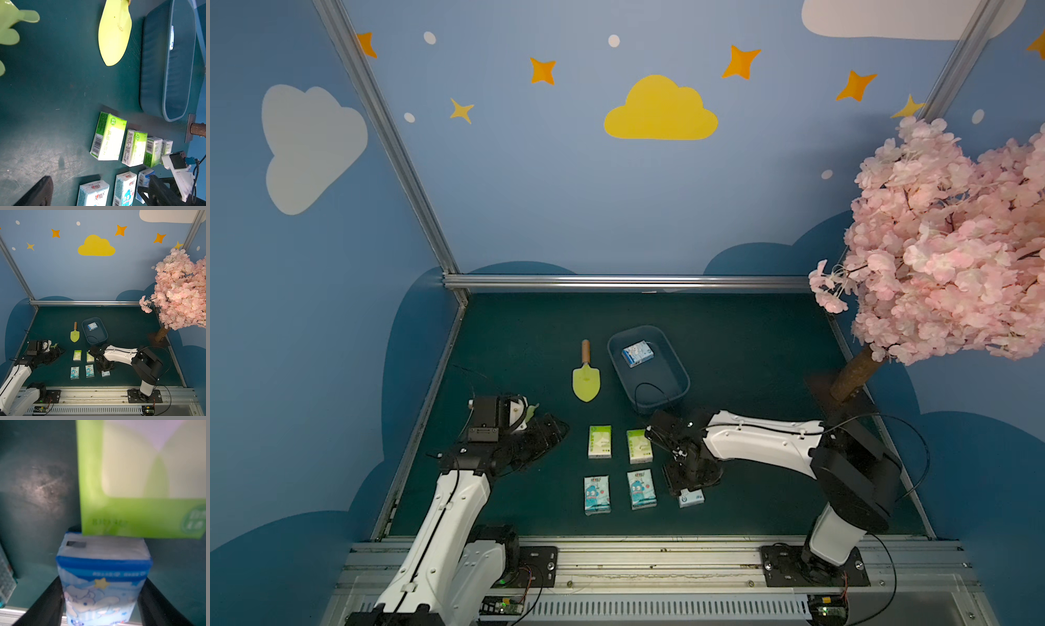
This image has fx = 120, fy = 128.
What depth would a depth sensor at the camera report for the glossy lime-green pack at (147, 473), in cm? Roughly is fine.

About 4 centimeters.

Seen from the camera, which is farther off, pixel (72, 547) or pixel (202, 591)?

pixel (202, 591)

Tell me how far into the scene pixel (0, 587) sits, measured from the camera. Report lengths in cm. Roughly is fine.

I'd say 8 centimeters.

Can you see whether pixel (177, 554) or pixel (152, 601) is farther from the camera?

Probably pixel (177, 554).

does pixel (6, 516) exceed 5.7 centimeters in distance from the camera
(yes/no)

Yes

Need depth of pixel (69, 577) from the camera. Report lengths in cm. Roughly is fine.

It's roughly 7 centimeters from the lens.

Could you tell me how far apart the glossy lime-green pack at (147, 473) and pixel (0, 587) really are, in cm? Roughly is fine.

Just about 12 centimeters.

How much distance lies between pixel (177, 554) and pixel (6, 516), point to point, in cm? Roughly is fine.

My estimate is 13 centimeters.

